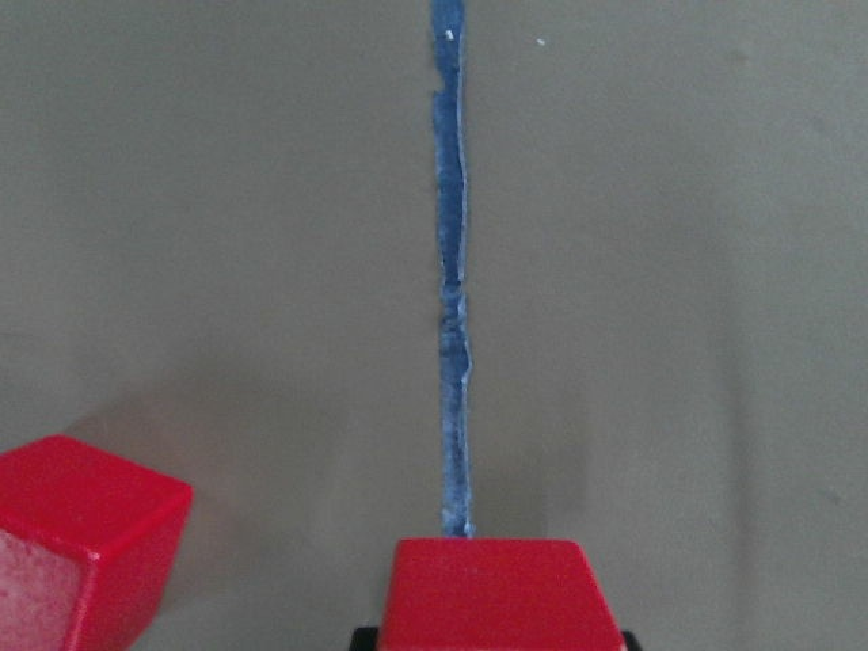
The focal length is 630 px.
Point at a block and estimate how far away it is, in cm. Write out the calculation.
Position in the image: (463, 596)
Edges: (388, 594), (601, 594)
Apparent size = 601 - 388 = 213 px
Actual size ≈ 4.7 cm
Distance = focal length * actual size / apparent size = 630 * 4.7 / 213 = 13.9 cm
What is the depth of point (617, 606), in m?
0.187
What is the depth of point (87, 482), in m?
0.176
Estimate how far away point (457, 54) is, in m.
0.178
